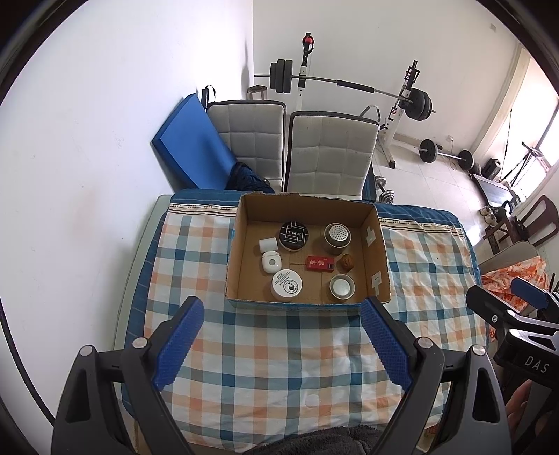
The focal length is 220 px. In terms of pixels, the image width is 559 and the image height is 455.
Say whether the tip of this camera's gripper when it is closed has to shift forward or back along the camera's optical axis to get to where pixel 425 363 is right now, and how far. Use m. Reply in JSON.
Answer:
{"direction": "back", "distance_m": 0.072}

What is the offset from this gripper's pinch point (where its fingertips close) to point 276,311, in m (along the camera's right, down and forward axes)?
(-0.009, 0.134, 0.342)

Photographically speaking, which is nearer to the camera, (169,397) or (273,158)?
(169,397)

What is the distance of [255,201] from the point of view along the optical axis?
1.719ft

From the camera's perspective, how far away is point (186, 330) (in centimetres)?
9.3

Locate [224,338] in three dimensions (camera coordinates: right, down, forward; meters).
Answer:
(-0.126, 0.227, 0.433)

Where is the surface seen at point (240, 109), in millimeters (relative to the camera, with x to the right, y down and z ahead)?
(-180, -575, 826)

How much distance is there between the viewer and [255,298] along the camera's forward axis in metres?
0.483

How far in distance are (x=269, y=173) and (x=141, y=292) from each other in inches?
32.83

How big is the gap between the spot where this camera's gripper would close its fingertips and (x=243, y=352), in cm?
37.3

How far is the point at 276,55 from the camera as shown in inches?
59.46

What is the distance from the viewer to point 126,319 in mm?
451

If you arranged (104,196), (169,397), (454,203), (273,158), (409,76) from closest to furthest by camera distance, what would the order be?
(169,397) → (104,196) → (273,158) → (409,76) → (454,203)

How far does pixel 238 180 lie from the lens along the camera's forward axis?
3.208ft

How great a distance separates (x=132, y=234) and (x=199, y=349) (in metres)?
0.394

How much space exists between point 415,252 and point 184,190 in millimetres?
766

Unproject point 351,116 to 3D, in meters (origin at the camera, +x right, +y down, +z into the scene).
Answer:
(0.302, -0.518, 0.774)

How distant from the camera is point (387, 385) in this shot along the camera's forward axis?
1.240 ft

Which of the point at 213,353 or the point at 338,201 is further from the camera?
the point at 338,201

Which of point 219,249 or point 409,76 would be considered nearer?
point 219,249

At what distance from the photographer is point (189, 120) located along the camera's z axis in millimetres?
666

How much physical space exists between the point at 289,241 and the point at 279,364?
0.295 metres

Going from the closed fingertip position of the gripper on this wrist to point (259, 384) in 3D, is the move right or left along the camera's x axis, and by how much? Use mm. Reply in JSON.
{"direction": "left", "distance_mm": 47}

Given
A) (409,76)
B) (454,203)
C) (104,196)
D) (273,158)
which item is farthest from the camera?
(454,203)

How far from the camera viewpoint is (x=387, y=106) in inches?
69.95

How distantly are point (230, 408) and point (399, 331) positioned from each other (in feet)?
1.500

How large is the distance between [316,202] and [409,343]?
46.5 cm
